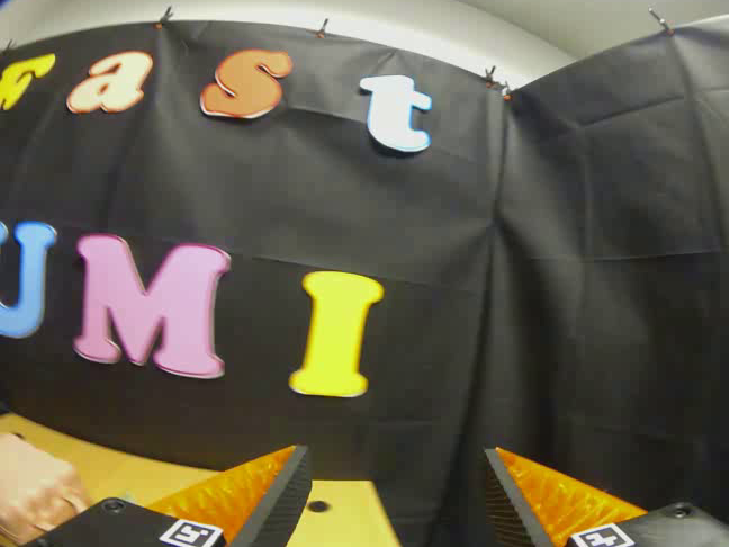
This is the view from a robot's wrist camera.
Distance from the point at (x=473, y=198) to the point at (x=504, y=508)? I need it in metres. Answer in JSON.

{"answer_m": 0.814}

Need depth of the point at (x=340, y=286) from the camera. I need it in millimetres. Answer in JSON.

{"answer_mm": 740}

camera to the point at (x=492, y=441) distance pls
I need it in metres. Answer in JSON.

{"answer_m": 0.699}

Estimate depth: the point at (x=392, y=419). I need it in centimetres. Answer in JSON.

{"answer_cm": 77.2}

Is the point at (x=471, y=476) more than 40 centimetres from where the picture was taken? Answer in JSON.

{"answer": true}

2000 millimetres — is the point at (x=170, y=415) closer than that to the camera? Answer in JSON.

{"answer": true}

